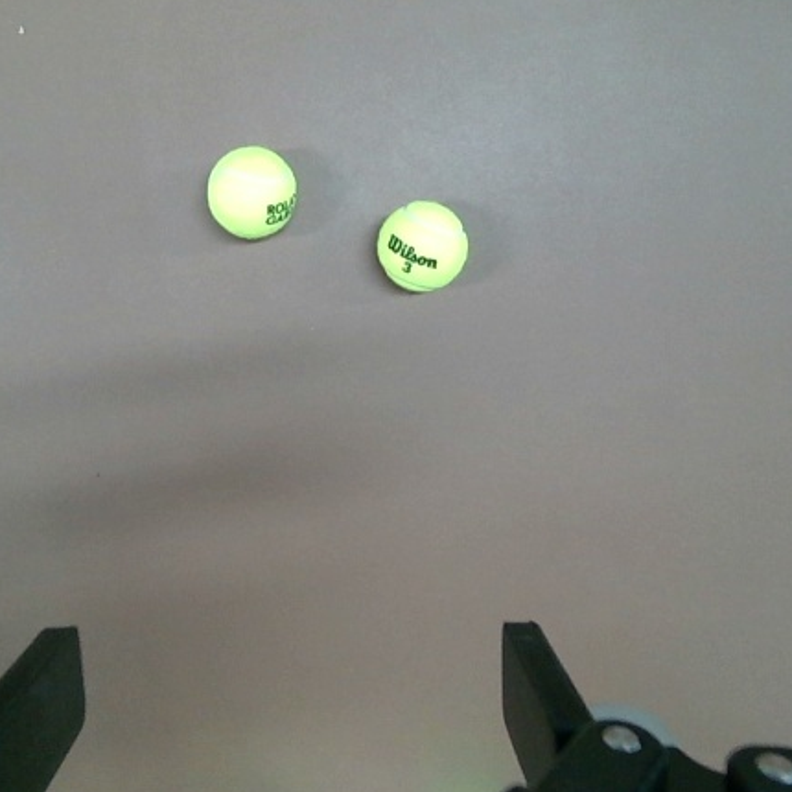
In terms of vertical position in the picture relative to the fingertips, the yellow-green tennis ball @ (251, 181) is further up.
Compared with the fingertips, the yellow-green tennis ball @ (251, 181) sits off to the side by 0.049 m left.
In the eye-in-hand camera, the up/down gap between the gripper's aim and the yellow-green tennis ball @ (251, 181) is 0.159 m up.
